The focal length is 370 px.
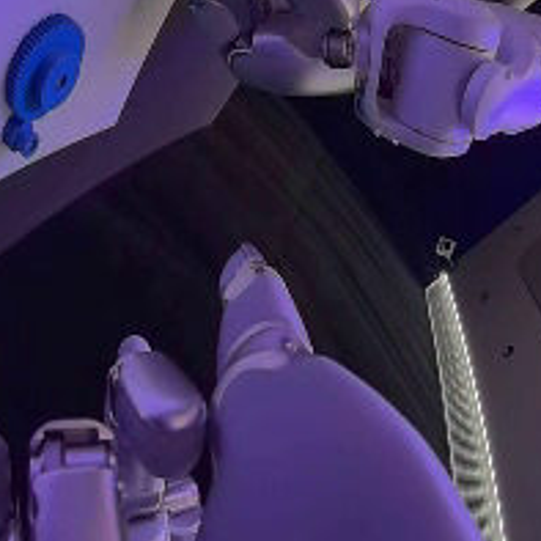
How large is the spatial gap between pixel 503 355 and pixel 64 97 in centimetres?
245.3

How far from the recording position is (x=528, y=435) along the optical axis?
1588 mm

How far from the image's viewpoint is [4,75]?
0.618ft

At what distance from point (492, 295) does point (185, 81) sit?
2.592 m

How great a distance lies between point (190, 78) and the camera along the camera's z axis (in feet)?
1.739

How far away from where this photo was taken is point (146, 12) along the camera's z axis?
0.966 ft

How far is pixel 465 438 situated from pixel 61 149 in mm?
2194

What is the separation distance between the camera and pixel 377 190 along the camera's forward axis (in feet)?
9.583

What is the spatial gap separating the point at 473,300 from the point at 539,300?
54.6 cm

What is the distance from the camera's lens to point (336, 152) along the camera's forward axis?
2892mm

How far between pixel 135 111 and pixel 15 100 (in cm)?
25.4

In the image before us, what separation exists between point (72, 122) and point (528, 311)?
2568mm

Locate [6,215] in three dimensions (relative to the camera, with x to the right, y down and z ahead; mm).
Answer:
(-243, -57, 302)

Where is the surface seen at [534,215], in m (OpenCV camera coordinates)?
(2.050, -0.472, 2.588)

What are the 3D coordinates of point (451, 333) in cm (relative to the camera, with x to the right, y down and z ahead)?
(131.6, 30.5, 252.8)

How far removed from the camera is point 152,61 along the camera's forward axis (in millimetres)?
386

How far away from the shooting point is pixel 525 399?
173.7 cm

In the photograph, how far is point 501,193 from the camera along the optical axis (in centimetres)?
278.2
